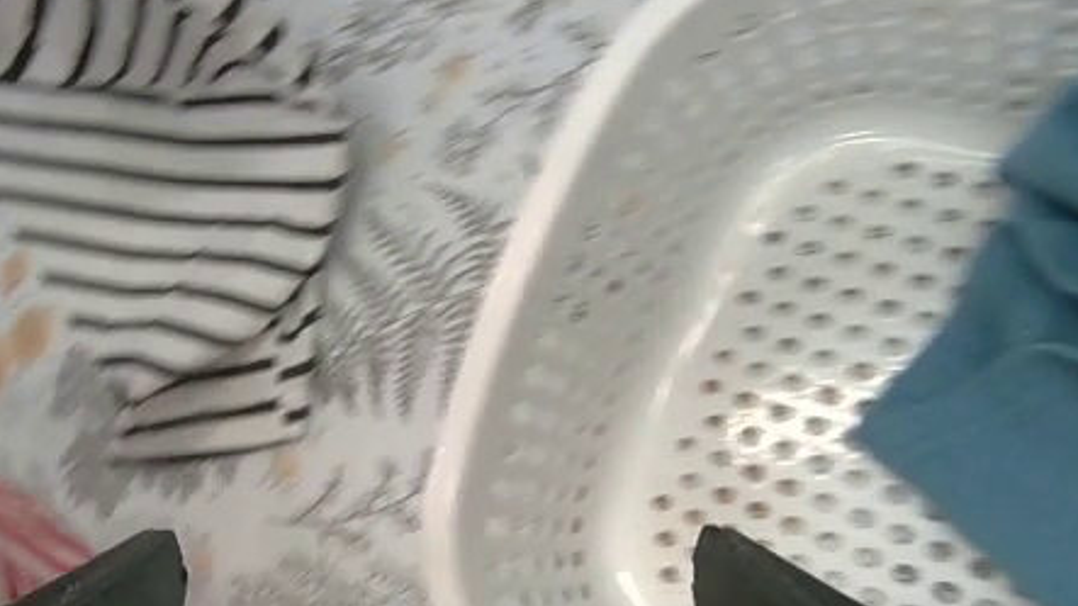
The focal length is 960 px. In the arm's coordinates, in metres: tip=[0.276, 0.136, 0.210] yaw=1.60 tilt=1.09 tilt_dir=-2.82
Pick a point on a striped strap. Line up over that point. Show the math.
Striped strap: pixel (149, 122)
Going straight down, the gripper lands at: (734, 557)
Error right in the picture ≈ -0.252 m
Error up in the picture ≈ 0.201 m
Picture right, in the arm's axes = (cos(yaw), sin(yaw)) = (cos(1.60), sin(1.60)) = (-0.029, 1.000)
Picture up, in the arm's axes = (-sin(yaw), cos(yaw)) = (-1.000, -0.029)
Move = error right * picture right + error up * picture up = -0.252 * (-0.029, 1.000) + 0.201 * (-1.000, -0.029) = (-0.194, -0.258) m
Target = tip + move = (0.276, 0.136) + (-0.194, -0.258) = (0.082, -0.122) m
Distance to move = sqrt((-0.194)^2 + (-0.258)^2) = 0.323 m
Lined up to begin with (within 0.02 m)? 0.323 >= 0.02, so no
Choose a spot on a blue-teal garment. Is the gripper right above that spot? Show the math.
Blue-teal garment: pixel (1054, 422)
Going straight down, the gripper lands at: (734, 557)
Error right in the picture ≈ 0.093 m
Error up in the picture ≈ 0.035 m
Picture right, in the arm's axes = (cos(yaw), sin(yaw)) = (cos(1.60), sin(1.60)) = (-0.029, 1.000)
Picture up, in the arm's axes = (-sin(yaw), cos(yaw)) = (-1.000, -0.029)
Move = error right * picture right + error up * picture up = 0.093 * (-0.029, 1.000) + 0.035 * (-1.000, -0.029) = (-0.038, 0.092) m
Target = tip + move = (0.276, 0.136) + (-0.038, 0.092) = (0.238, 0.228) m
Distance to move = sqrt((-0.038)^2 + 0.092^2) = 0.100 m
Lined up (within 0.02 m)? 0.100 >= 0.02, so no
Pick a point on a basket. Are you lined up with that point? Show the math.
Basket: pixel (762, 203)
Going straight down, the gripper lands at: (734, 557)
Error right in the picture ≈ 0.015 m
Error up in the picture ≈ 0.119 m
Picture right, in the arm's axes = (cos(yaw), sin(yaw)) = (cos(1.60), sin(1.60)) = (-0.029, 1.000)
Picture up, in the arm's axes = (-sin(yaw), cos(yaw)) = (-1.000, -0.029)
Move = error right * picture right + error up * picture up = 0.015 * (-0.029, 1.000) + 0.119 * (-1.000, -0.029) = (-0.119, 0.012) m
Target = tip + move = (0.276, 0.136) + (-0.119, 0.012) = (0.157, 0.148) m
Distance to move = sqrt((-0.119)^2 + 0.012^2) = 0.120 m
Lined up (within 0.02 m)? 0.120 >= 0.02, so no
